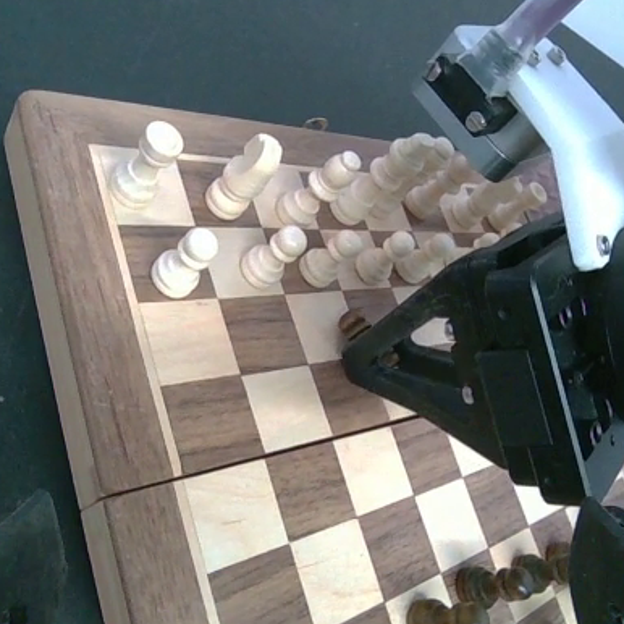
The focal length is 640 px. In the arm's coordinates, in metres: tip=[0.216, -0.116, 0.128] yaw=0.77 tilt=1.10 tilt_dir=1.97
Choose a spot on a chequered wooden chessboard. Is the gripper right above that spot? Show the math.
Chequered wooden chessboard: at (55, 285)
Going straight down, the gripper lands at: (70, 609)
Gap right in the image ≈ -0.030 m
Gap up in the image ≈ 0.089 m
Image right, in the arm's axes = (cos(yaw), sin(yaw)) = (cos(0.77), sin(0.77)) = (0.718, 0.696)
Image up, in the arm's axes = (-sin(yaw), cos(yaw)) = (-0.696, 0.718)
Move = gap right · image right + gap up · image up = -0.030 · (0.718, 0.696) + 0.089 · (-0.696, 0.718) = (-0.083, 0.043) m
New position = tip + move = (0.216, -0.116) + (-0.083, 0.043) = (0.133, -0.073) m
Length of the move = √((-0.083)² + 0.043²) = 0.093 m
Lined up (within 0.02 m)? 0.093 ≥ 0.02, so no
